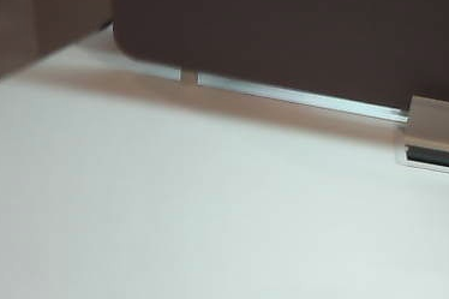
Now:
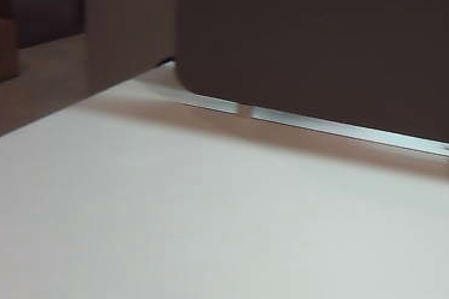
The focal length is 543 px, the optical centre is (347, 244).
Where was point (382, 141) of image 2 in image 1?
[328, 106]
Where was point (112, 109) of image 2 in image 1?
[53, 80]
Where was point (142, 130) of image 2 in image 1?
[83, 102]
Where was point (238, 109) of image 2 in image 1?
[181, 76]
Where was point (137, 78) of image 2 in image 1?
[78, 44]
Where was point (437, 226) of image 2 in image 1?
[376, 195]
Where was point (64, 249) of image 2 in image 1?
[5, 232]
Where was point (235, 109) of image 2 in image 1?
[179, 77]
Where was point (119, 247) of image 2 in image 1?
[60, 229]
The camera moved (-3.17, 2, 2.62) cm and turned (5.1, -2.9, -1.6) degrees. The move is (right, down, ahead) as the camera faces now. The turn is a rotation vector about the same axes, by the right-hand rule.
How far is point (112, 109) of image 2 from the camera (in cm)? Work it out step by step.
In image 1: (53, 80)
Lens distortion: small
Without the rotation = (53, 80) rotated by (-5.1, 2.9, 1.6) degrees = (98, 128)
Disparity in y = 128 − 109 = 19 px
Pixels from centre = 128 − 244 = -116 px
Depth = (focal length × move down − pixels from centre × move ahead) / disparity = (543 × 2 − (-116) × 2.62) / 19 = (1086 − (-303.92)) / 19 = 1389.92 / 19 = 73.2 cm
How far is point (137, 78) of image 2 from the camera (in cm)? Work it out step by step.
In image 1: (78, 44)
Lens distortion: small
Without the rotation = (78, 44) rotated by (-5.1, 2.9, 1.6) degrees = (123, 95)
Disparity in y = 95 − 78 = 17 px
Pixels from centre = 95 − 244 = -149 px
Depth = (focal length × move down − pixels from centre × move ahead) / disparity = (543 × 2 − (-149) × 2.62) / 17 = (1086 − (-390.38)) / 17 = 1476.38 / 17 = 86.8 cm
